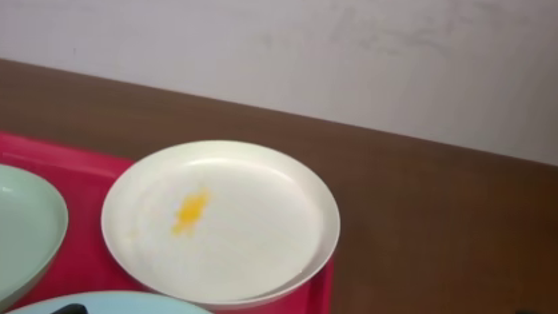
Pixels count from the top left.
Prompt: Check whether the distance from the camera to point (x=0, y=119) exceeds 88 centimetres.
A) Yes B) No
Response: B)

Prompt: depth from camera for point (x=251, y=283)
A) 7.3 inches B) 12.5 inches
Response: B)

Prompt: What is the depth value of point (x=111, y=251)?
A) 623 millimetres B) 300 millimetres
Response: B)

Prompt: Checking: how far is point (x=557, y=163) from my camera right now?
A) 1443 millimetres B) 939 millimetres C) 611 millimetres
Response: C)

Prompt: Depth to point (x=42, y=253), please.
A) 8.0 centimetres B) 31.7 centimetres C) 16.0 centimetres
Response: B)

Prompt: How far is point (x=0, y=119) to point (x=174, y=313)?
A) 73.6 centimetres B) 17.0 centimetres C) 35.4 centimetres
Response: C)

